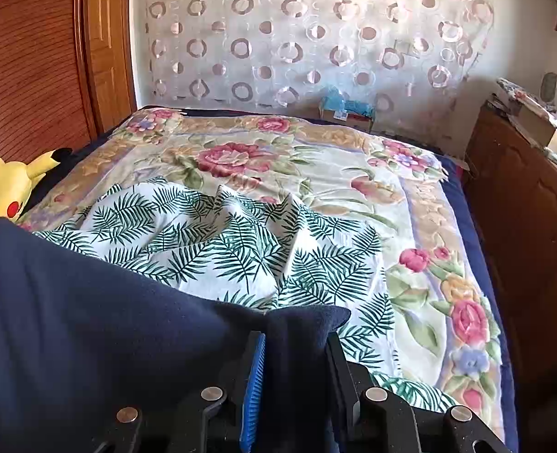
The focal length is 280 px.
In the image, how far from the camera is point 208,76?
172.5 cm

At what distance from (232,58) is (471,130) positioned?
1626mm

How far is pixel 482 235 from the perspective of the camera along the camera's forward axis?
1.272 metres

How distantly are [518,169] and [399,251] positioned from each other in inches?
39.27

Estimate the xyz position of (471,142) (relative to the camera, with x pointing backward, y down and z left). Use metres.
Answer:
(-1.507, -0.614, -1.254)

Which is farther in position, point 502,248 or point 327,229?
point 502,248

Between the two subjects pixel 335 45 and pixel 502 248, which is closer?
pixel 502 248

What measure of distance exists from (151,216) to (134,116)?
34.35 inches

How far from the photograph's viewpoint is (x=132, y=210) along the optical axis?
60.6 centimetres

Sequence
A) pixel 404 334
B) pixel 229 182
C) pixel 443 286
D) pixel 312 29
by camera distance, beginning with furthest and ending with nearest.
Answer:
pixel 312 29
pixel 229 182
pixel 443 286
pixel 404 334

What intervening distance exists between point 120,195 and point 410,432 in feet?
2.356

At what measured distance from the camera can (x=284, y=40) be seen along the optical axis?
4.869 feet

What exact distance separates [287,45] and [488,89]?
1.288 meters

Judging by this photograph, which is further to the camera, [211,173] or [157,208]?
[211,173]

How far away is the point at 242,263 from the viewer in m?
0.522

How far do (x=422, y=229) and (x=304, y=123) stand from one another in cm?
69.8

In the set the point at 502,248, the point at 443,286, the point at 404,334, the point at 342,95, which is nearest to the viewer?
the point at 404,334

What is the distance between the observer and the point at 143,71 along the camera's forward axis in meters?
1.743

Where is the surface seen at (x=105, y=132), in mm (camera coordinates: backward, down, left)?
(-1117, -478, 816)

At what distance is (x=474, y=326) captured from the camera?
1.550ft

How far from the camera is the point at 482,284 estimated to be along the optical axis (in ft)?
1.956

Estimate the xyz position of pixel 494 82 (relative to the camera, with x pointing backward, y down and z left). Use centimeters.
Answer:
(-123.4, -99.3, -132.1)

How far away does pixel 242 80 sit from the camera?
5.617ft
